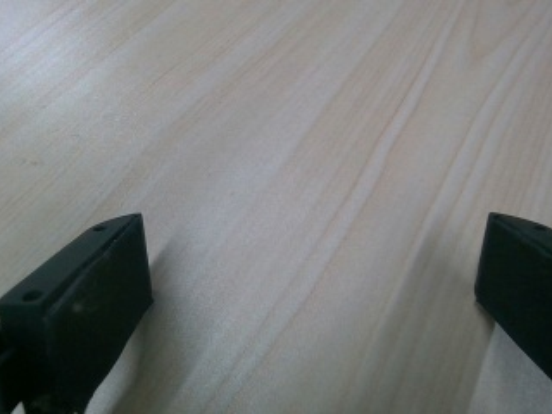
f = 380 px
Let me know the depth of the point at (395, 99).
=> Around 13.4 centimetres.
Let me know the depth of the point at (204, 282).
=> Around 10.3 centimetres.
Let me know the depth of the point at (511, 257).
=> Around 7.2 centimetres.
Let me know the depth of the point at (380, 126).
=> Around 12.8 centimetres.
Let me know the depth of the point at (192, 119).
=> Around 12.8 centimetres.
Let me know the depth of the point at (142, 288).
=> Around 8.9 centimetres.
